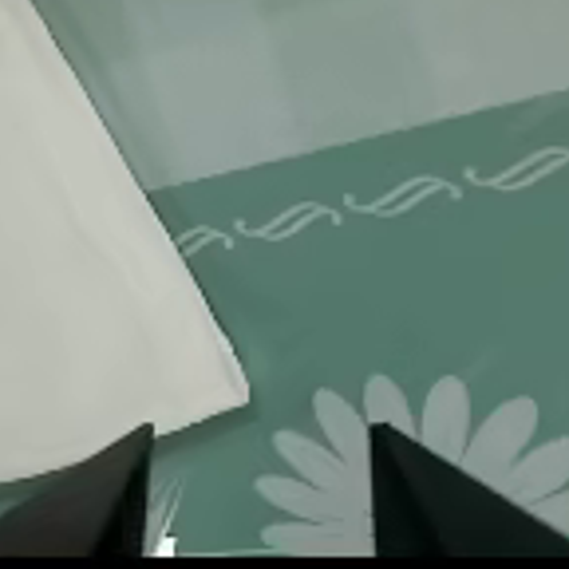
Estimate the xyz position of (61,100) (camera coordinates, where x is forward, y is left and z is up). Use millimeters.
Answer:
(283, 70, 58)

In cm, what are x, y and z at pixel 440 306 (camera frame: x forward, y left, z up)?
(28.2, -4.8, -0.7)

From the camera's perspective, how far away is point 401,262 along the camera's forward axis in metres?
0.28

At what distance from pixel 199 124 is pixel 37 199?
0.06 m

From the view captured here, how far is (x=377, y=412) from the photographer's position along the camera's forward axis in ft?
0.98

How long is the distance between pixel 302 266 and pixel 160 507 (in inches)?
4.48

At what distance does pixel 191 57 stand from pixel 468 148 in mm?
86

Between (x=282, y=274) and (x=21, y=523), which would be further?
(x=282, y=274)

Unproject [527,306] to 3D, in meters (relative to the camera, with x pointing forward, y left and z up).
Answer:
(0.276, -0.073, -0.007)

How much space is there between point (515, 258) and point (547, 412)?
5.2cm

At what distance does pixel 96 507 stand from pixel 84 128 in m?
0.17

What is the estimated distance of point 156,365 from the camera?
30.8 centimetres

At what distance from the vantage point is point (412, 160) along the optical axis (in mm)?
266

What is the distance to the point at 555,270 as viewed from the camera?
270 mm

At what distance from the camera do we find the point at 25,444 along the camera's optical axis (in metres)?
0.33

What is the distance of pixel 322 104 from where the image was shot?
0.873 ft

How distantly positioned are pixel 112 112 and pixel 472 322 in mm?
130

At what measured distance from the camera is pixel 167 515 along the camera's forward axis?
0.34 m

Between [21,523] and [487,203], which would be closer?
[21,523]

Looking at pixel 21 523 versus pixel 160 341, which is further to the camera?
pixel 160 341

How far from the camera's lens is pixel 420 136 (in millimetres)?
263
